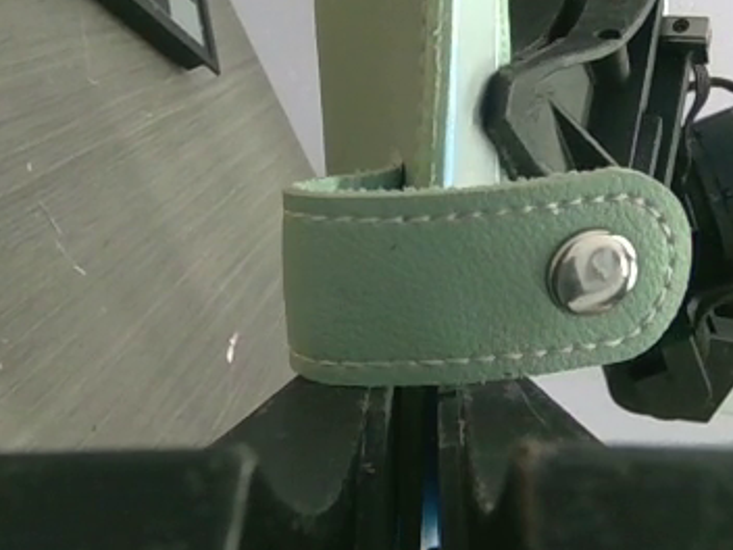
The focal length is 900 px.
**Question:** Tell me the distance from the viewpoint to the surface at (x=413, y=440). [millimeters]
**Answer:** Approx. 104 mm.

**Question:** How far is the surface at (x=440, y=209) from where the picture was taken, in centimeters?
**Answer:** Approx. 9.0 cm.

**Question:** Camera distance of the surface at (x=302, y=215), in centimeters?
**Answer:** Approx. 9.2 cm.

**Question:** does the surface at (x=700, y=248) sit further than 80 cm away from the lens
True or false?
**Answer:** False.

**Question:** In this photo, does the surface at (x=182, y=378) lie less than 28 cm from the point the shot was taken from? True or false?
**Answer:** False.

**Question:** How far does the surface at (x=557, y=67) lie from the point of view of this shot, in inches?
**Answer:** Approx. 9.8 in.

